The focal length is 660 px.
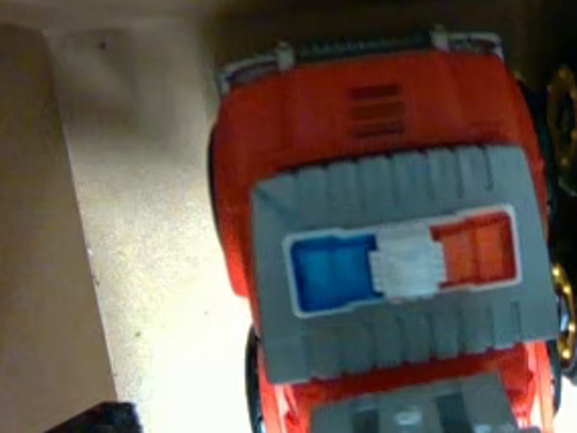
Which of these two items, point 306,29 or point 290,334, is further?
point 306,29

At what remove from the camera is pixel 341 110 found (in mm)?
104

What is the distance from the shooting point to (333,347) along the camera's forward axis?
9.4 centimetres

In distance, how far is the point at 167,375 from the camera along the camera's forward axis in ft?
0.55

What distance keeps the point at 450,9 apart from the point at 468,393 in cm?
9.1

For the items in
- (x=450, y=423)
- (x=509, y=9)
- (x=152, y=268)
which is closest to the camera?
(x=450, y=423)

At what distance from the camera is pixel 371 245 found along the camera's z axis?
0.09m

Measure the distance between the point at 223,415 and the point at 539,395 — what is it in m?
0.09

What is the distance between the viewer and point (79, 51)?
6.07 inches

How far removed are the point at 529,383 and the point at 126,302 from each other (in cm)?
10.1

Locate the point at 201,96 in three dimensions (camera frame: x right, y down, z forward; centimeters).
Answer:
(-1.8, -2.6, 15.2)

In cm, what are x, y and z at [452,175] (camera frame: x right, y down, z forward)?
(2.3, -0.6, 9.2)

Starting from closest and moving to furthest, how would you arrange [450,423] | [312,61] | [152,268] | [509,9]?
[450,423], [312,61], [509,9], [152,268]

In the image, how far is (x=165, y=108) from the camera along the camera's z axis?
0.504 feet

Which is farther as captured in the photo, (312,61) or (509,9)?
(509,9)

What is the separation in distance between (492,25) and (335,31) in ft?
0.12

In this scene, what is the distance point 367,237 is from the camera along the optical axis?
9.2cm

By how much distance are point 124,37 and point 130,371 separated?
77 millimetres

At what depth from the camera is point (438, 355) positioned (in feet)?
0.30

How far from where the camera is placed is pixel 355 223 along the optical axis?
9.3 centimetres

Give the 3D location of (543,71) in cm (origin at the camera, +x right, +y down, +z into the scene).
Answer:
(5.8, -3.3, 14.2)

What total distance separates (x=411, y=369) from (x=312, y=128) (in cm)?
3.9

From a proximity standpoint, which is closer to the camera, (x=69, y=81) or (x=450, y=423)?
(x=450, y=423)
